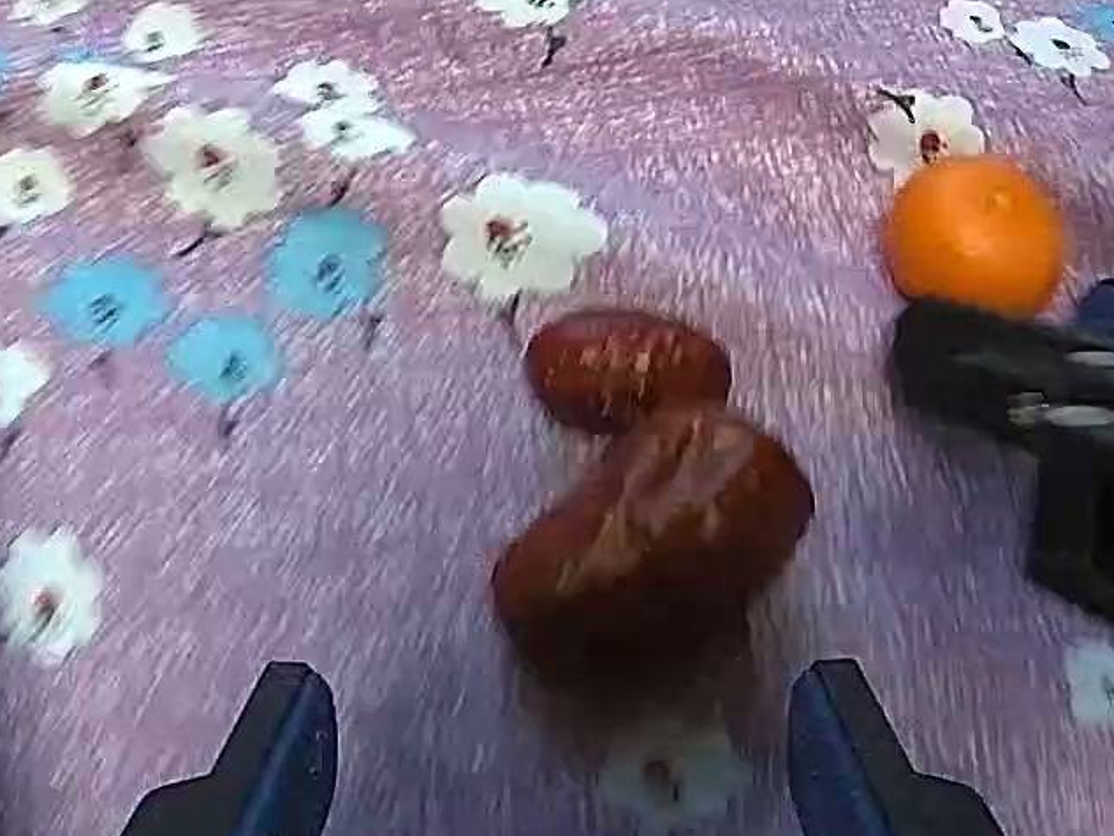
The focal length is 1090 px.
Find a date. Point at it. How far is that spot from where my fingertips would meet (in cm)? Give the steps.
Where the fingertips would meet: pixel (556, 690), depth: about 13.1 cm
Date: pixel (685, 518), depth: about 14.7 cm
Ahead = object depth - fingertip depth = 14.7 - 13.1 = 1.6 cm
Right of the fingertips: about 1.8 cm
Down from the fingertips: about -2.0 cm
Distance = sqrt(ahead^2 + right^2 + down^2) = sqrt(1.6^2 + 1.8^2 + (-2.0)^2) = 3.1 cm
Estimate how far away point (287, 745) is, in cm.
10.2
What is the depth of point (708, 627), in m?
0.155
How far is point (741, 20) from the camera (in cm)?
22.9
